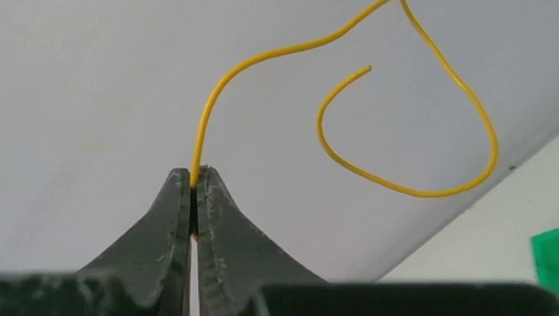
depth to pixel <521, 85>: 78 cm
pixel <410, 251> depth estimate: 94 cm
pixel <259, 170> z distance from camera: 85 cm
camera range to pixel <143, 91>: 76 cm
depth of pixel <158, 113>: 78 cm
